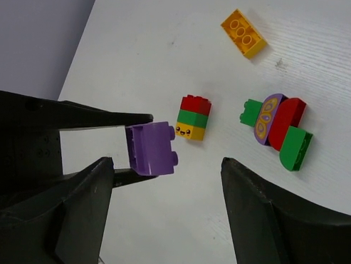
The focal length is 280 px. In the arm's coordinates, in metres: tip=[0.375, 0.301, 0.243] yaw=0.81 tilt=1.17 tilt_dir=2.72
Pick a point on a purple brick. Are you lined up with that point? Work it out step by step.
Purple brick: at (153, 148)
Spot straight below the gripper: (286, 171)
Error right in the image ≈ -0.019 m
Error up in the image ≈ 0.010 m
Image right, in the arm's axes = (cos(yaw), sin(yaw)) = (cos(0.81), sin(0.81)) = (0.689, 0.724)
Image up, in the arm's axes = (-sin(yaw), cos(yaw)) = (-0.724, 0.689)
Move = error right × image right + error up × image up = -0.019 × (0.689, 0.724) + 0.010 × (-0.724, 0.689) = (-0.020, -0.007) m
Goal = tip + move = (0.375, 0.301) + (-0.020, -0.007) = (0.355, 0.294) m
Distance to move = √((-0.020)² + (-0.007)²) = 0.021 m
Lined up (within 0.02 m)? 0.021 ≥ 0.02, so no
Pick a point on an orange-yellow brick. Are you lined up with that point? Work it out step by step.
Orange-yellow brick: at (243, 32)
Spot straight below the gripper: (286, 171)
Error right in the image ≈ -0.044 m
Error up in the image ≈ 0.187 m
Image right, in the arm's axes = (cos(yaw), sin(yaw)) = (cos(0.81), sin(0.81)) = (0.689, 0.724)
Image up, in the arm's axes = (-sin(yaw), cos(yaw)) = (-0.724, 0.689)
Move = error right × image right + error up × image up = -0.044 × (0.689, 0.724) + 0.187 × (-0.724, 0.689) = (-0.166, 0.097) m
Goal = tip + move = (0.375, 0.301) + (-0.166, 0.097) = (0.209, 0.398) m
Distance to move = √((-0.166)² + 0.097²) = 0.192 m
Lined up (within 0.02 m)? 0.192 ≥ 0.02, so no
